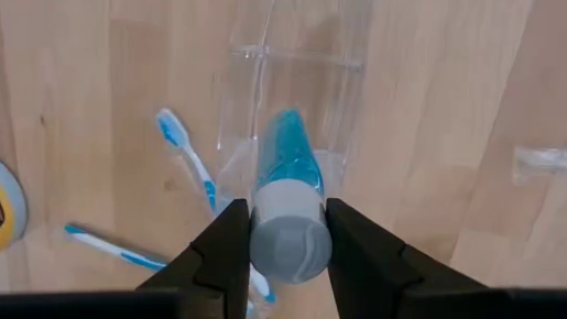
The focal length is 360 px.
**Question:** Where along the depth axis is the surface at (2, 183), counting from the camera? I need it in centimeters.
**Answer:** About 29.1cm from the camera.

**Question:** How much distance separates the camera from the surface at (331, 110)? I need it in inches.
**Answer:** Maybe 10.3in.

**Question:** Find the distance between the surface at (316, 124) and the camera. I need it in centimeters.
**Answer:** The surface at (316, 124) sits about 26.5cm away.

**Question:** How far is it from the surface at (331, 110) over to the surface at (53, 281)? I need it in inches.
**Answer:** They're about 12.4in apart.

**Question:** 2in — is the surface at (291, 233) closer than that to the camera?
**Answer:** No.

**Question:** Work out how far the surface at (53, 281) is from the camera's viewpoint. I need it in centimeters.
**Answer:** Looks like 33.8cm.

